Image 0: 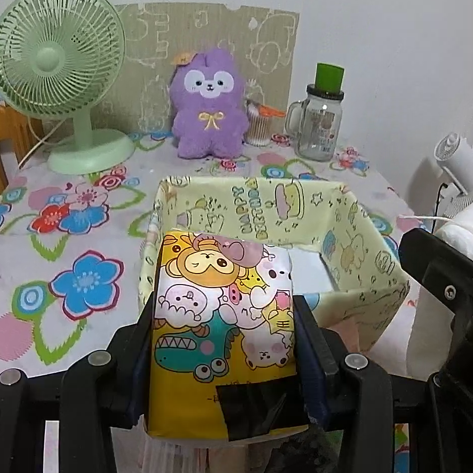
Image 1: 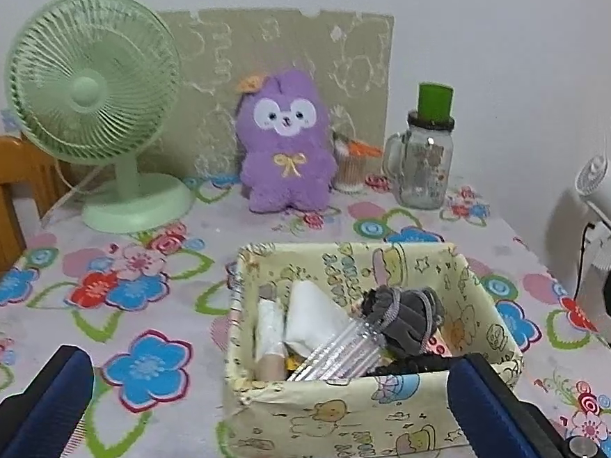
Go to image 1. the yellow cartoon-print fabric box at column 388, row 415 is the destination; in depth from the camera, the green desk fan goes closer
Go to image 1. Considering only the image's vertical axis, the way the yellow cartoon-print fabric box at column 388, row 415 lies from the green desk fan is down.
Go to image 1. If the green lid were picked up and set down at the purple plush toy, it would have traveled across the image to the left.
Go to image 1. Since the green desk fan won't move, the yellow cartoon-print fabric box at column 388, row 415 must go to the left in the image to meet it.
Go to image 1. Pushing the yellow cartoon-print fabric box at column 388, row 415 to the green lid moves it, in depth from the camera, farther
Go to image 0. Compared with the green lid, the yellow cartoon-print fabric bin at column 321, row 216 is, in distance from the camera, closer.
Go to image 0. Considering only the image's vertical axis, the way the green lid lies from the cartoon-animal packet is up.
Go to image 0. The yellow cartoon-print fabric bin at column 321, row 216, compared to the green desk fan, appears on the right side in the image.
